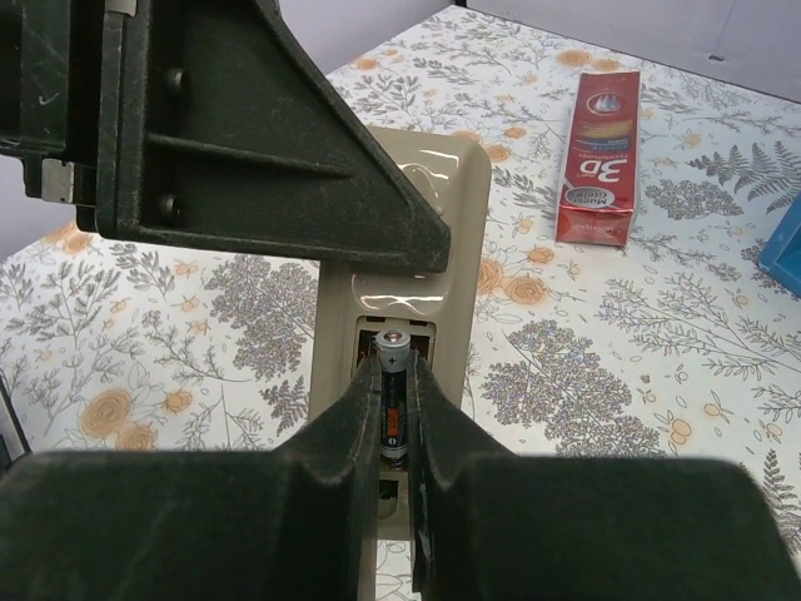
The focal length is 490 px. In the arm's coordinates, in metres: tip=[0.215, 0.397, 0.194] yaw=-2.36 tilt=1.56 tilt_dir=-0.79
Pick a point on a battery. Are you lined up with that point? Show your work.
Battery: at (393, 343)
Spot straight below the gripper: (396, 369)
Error right in the image: about 0.001 m
Error up in the image: about 0.000 m
Image right, in the arm's axes = (cos(yaw), sin(yaw)) = (cos(-2.36), sin(-2.36)) = (-0.710, -0.704)
Image up, in the arm's axes = (-sin(yaw), cos(yaw)) = (0.704, -0.710)
Move = error right * image right + error up * image up = 0.001 * (-0.710, -0.704) + 0.000 * (0.704, -0.710) = (-0.001, -0.001) m
Goal = tip + move = (0.215, 0.397) + (-0.001, -0.001) = (0.214, 0.396) m
Length of the move = sqrt((-0.001)^2 + (-0.001)^2) = 0.001 m
Lined up (within 0.02 m)? 0.001 < 0.02, so yes
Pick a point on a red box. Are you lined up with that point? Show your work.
Red box: at (598, 184)
Spot straight below the gripper: (396, 369)
Error right in the image: about 0.141 m
Error up in the image: about 0.242 m
Image right, in the arm's axes = (cos(yaw), sin(yaw)) = (cos(-2.36), sin(-2.36)) = (-0.710, -0.704)
Image up, in the arm's axes = (-sin(yaw), cos(yaw)) = (0.704, -0.710)
Move = error right * image right + error up * image up = 0.141 * (-0.710, -0.704) + 0.242 * (0.704, -0.710) = (0.070, -0.271) m
Goal = tip + move = (0.215, 0.397) + (0.070, -0.271) = (0.285, 0.126) m
Length of the move = sqrt(0.070^2 + (-0.271)^2) = 0.280 m
Lined up (within 0.02 m)? 0.280 >= 0.02, so no
